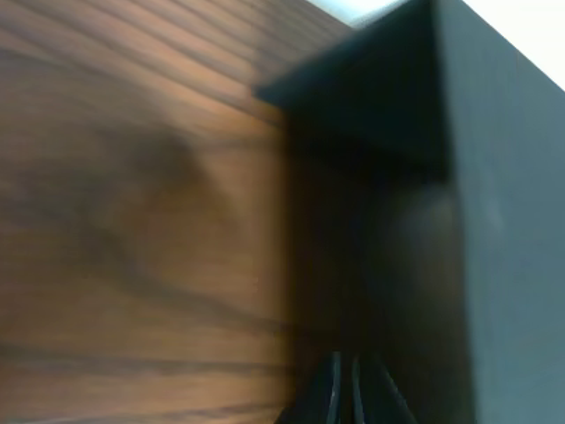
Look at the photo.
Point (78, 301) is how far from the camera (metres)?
The distance between the lens and point (78, 301) is 0.122 metres.
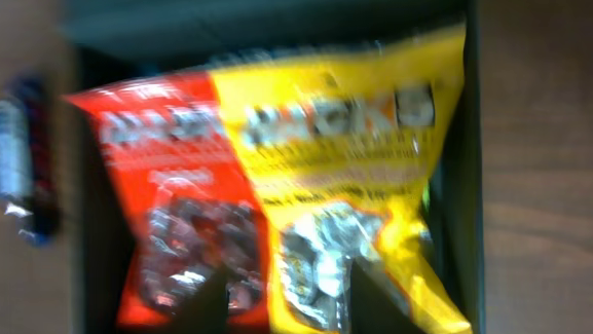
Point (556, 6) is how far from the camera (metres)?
The distance between the lens and point (556, 6) is 0.186 metres.
